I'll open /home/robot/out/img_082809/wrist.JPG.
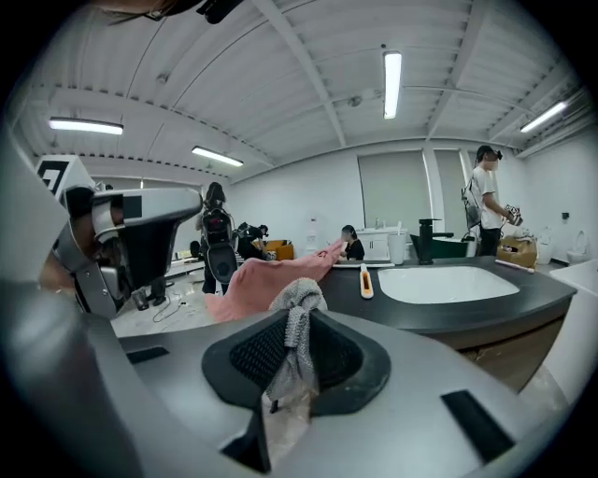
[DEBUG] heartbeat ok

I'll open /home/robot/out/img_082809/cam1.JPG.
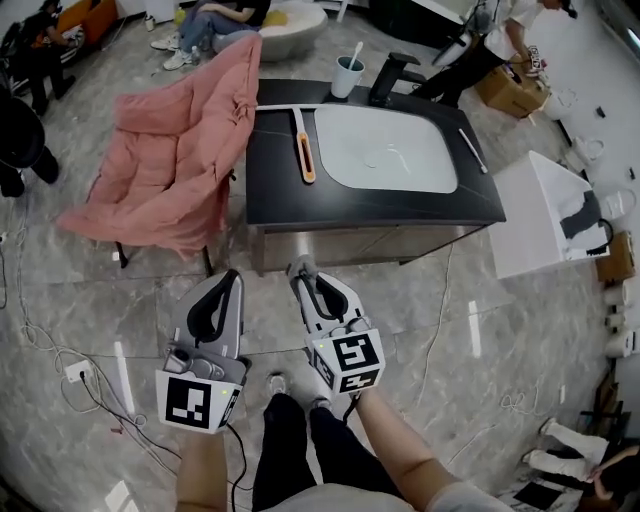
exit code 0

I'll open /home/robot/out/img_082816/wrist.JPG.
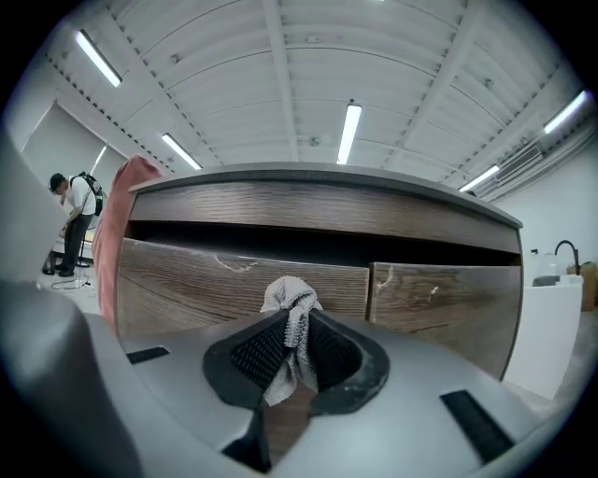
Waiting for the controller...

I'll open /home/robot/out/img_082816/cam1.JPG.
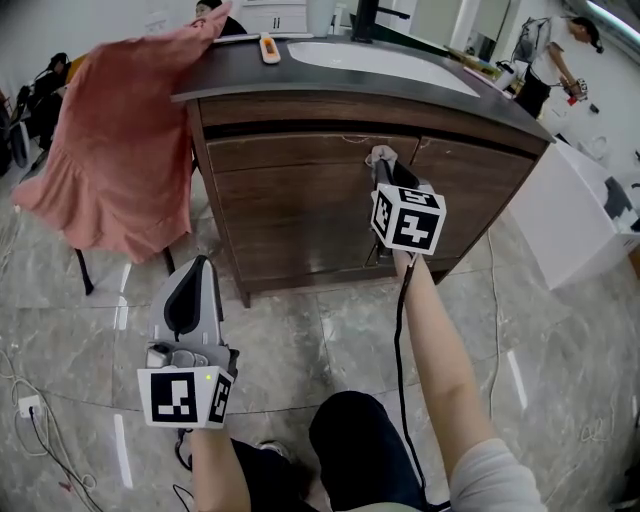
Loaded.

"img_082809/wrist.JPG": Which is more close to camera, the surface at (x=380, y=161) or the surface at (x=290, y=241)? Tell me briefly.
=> The surface at (x=380, y=161) is nearer the lens.
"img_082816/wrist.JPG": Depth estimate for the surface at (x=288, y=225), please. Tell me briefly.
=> Around 0.12 m.
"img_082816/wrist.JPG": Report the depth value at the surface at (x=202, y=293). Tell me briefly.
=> The camera is 0.11 m from the surface at (x=202, y=293).
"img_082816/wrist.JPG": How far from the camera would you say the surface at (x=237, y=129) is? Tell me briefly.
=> About 2.00 m.
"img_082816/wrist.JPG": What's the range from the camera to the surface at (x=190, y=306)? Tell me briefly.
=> I'd estimate 0.11 m.
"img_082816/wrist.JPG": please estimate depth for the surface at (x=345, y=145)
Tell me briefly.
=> Close to 1.87 m.
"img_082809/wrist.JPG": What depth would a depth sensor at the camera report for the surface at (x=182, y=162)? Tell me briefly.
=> 2.66 m from the camera.
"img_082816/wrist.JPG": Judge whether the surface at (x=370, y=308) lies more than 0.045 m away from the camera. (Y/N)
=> Y
